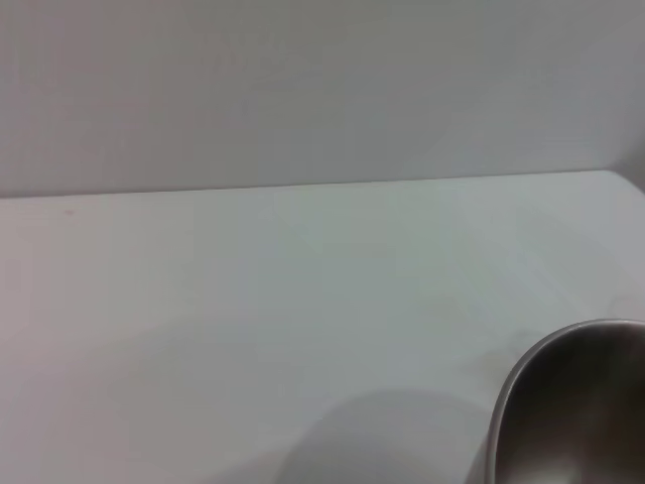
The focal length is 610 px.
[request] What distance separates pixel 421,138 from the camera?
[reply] 498 mm
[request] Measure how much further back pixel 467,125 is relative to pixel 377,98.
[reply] 70 mm
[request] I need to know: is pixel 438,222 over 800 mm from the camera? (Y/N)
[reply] N
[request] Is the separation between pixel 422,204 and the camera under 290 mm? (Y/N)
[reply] N
